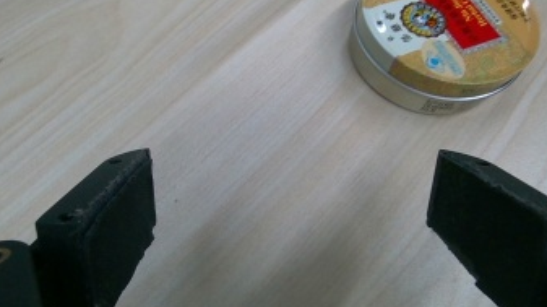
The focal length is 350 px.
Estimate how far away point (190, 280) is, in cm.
12.1
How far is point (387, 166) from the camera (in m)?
0.14
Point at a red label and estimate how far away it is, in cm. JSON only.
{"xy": [473, 31], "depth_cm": 13.4}
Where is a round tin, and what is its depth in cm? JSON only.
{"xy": [447, 34], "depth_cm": 13.3}
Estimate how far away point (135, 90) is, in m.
0.15
